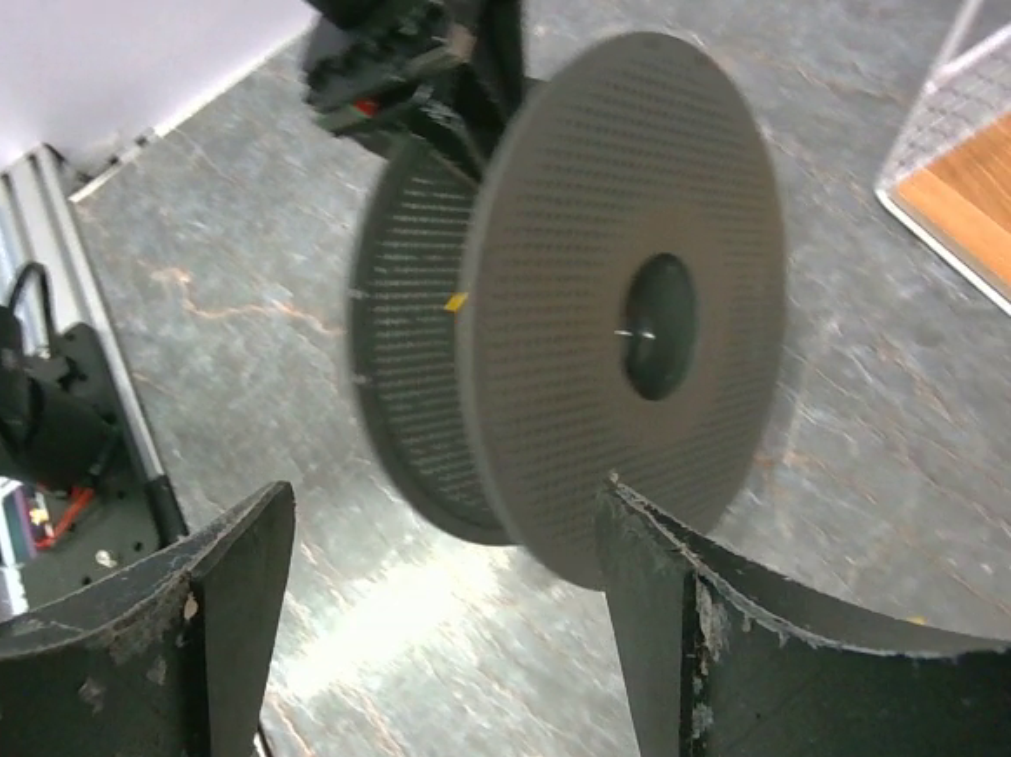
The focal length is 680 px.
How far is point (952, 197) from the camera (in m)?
0.344
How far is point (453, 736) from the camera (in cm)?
33.7
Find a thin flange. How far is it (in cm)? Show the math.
Pixel: (416, 216)
Edge pixels: (399, 146), (438, 526)
Apparent size = √((438 − 399)² + (526 − 146)²) = 382 px
Physical size ≈ 14.1 cm
Depth = focal length × physical size / apparent size = 680 × 14.1 / 382 = 25.1 cm
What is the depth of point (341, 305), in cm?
44.6
